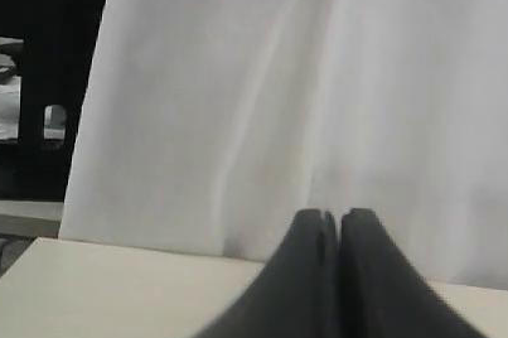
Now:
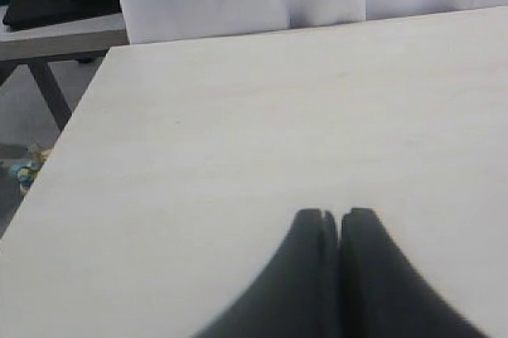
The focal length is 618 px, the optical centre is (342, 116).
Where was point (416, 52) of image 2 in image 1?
hidden
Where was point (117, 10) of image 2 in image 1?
[60, 200]
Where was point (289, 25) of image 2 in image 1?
[222, 254]
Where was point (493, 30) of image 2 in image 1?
hidden
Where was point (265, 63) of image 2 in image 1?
[189, 289]
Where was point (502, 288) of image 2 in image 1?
out of view
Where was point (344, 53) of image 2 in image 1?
hidden
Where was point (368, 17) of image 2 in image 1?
hidden
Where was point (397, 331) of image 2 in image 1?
on the gripper
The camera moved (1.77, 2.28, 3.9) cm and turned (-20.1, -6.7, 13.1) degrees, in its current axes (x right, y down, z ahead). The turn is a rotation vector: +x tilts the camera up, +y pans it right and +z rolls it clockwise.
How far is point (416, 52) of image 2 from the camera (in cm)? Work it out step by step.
Match in image 1: hidden, so can't triangulate
Depth ≈ 61.6 cm
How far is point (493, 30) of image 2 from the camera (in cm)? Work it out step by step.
Match in image 1: hidden, so can't triangulate
Depth ≈ 64.0 cm
